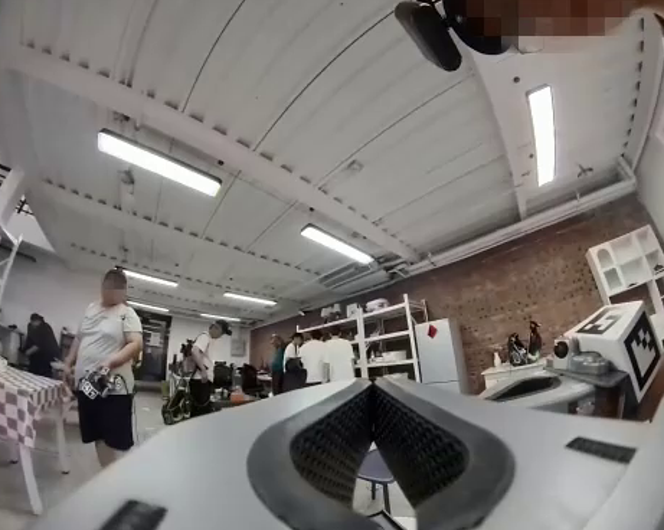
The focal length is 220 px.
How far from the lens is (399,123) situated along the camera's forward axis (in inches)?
67.47

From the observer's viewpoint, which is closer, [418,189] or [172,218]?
[418,189]

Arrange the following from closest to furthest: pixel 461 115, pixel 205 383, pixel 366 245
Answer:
pixel 461 115
pixel 205 383
pixel 366 245

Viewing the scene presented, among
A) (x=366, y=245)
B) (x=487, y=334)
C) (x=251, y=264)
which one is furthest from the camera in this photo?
(x=251, y=264)

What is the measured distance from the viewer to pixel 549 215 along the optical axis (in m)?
2.22

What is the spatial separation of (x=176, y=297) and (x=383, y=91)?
7207 mm

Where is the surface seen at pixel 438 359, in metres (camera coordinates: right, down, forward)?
(1.469, 1.355, 2.673)

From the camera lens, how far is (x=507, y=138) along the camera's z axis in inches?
58.53

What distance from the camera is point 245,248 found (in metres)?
3.82

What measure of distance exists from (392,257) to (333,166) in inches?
90.76

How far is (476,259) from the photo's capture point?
3180 millimetres

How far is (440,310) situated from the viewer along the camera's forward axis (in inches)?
136.52

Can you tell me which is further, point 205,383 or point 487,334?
point 487,334

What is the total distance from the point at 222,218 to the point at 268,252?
1120 mm

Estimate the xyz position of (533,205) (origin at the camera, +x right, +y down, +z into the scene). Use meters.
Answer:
(3.091, -0.972, 2.440)

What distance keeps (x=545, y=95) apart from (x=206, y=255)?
5.12 m

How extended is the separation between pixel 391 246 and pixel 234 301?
4.79 metres

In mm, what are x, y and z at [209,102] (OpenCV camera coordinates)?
(-1103, -1372, 1549)

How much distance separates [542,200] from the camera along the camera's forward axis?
7.591 feet

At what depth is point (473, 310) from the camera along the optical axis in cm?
302.6

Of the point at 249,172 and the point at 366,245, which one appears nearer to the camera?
the point at 249,172

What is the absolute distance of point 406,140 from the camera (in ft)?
6.14

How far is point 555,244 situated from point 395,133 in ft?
9.69
